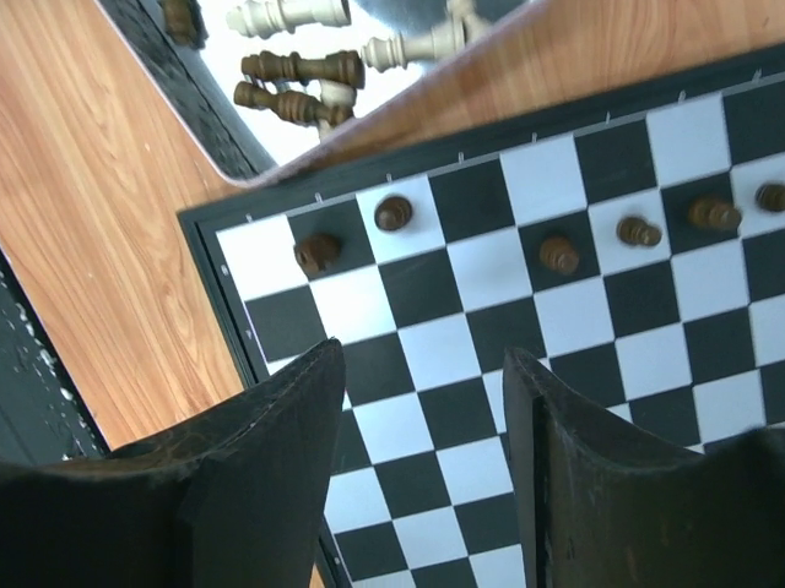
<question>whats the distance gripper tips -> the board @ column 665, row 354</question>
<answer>About 176 millimetres from the board @ column 665, row 354.</answer>
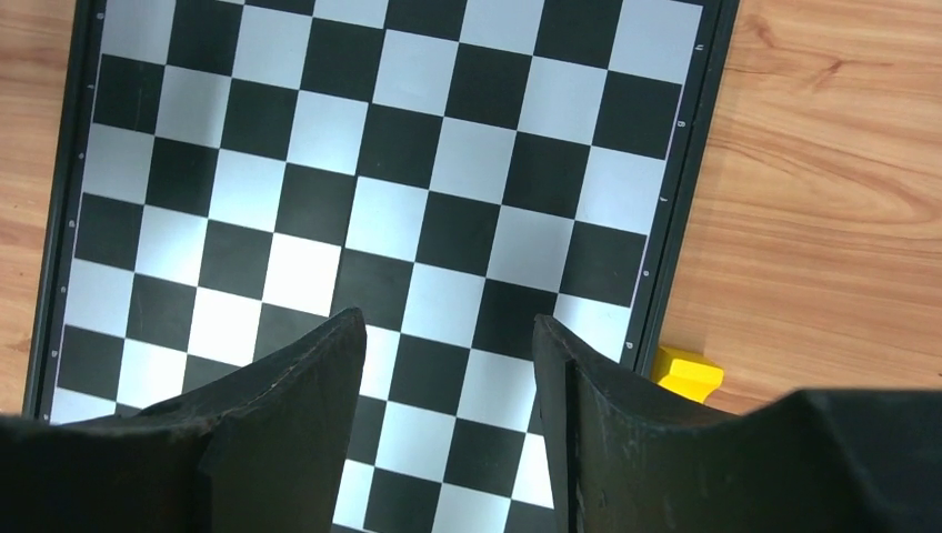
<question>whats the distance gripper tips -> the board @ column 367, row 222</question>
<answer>About 103 millimetres from the board @ column 367, row 222.</answer>
